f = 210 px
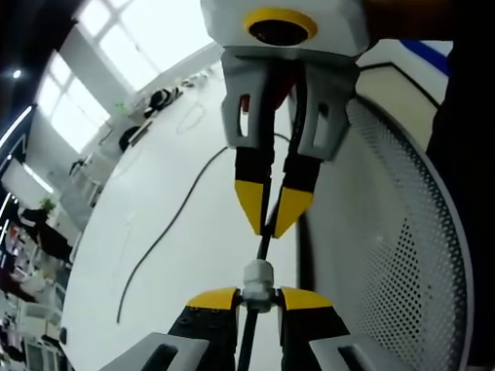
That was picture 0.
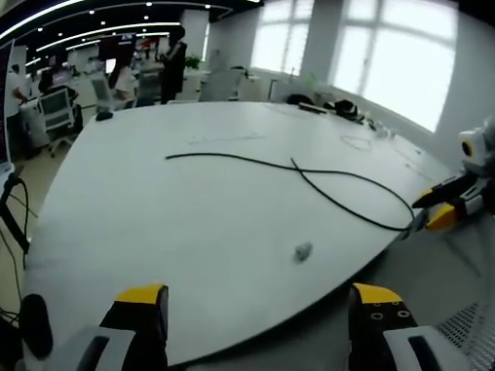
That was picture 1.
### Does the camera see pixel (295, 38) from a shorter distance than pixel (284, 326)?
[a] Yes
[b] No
b

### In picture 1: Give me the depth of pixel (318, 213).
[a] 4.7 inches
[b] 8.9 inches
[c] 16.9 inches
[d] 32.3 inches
c

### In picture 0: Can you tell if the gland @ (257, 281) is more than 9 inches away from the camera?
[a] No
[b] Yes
a

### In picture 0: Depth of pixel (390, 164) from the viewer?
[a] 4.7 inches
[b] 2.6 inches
a

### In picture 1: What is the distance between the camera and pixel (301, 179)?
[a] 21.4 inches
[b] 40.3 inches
a

